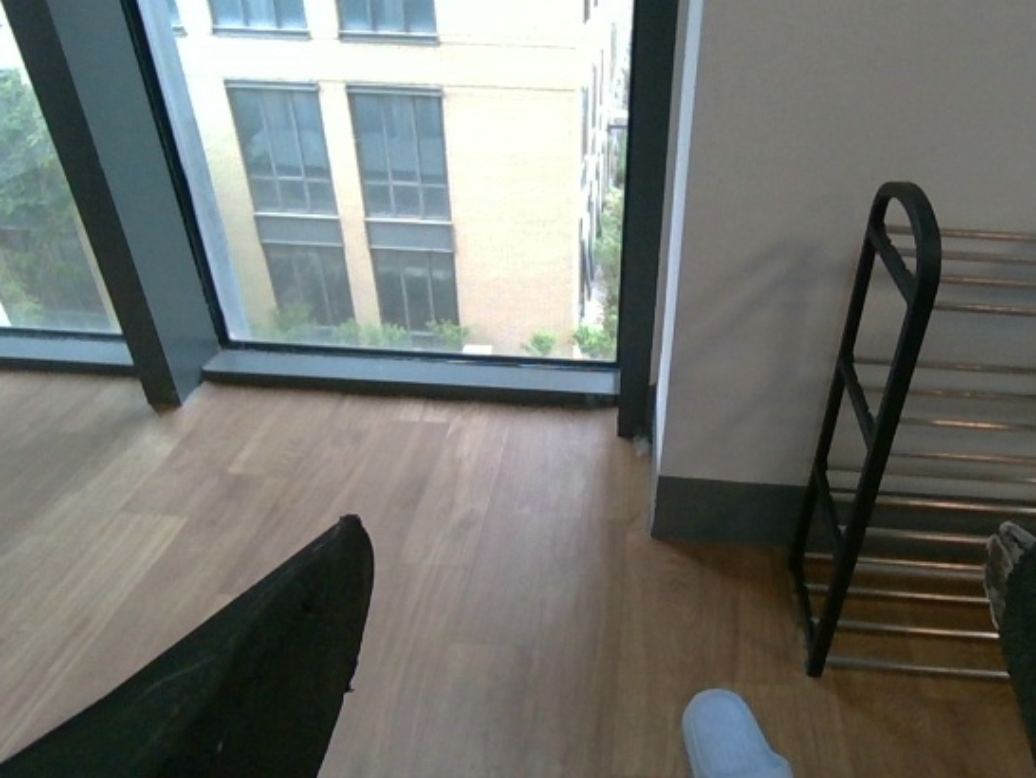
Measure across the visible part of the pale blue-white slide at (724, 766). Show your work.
True span ≈ 7.6 cm
Edges: (692, 774), (777, 754)
Apparent span = √((777 − 692)² + (774 − 754)²) = 87 px
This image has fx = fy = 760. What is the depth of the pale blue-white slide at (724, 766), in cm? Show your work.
Distance from the camera = focal length × true span ÷ apparent span = 760 × 7.6 ÷ 87 = 66.4 cm
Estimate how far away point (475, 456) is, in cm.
115.6
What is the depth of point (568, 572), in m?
0.949
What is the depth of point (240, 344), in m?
1.362
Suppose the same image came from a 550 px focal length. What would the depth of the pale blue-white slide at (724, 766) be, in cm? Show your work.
Distance from the camera = focal length × true span ÷ apparent span = 550 × 7.6 ÷ 87 = 48.0 cm
